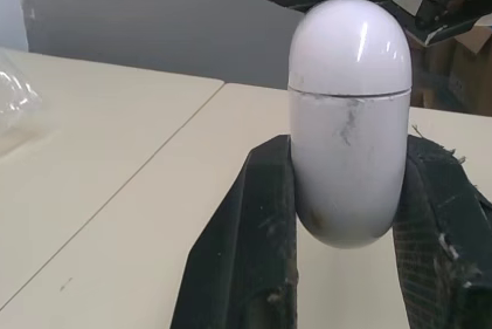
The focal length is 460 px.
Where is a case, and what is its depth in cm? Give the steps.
Pixel: (350, 122)
Edge pixels: (289, 122), (408, 122)
Apparent span = 408 − 289 = 119 px
Real span ≈ 2.1 cm
Distance from the camera = focal length × real span ÷ apparent span = 460 × 2.1 ÷ 119 = 8.1 cm
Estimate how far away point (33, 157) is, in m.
0.419
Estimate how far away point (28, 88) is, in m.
0.450
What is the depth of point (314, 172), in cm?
7.7
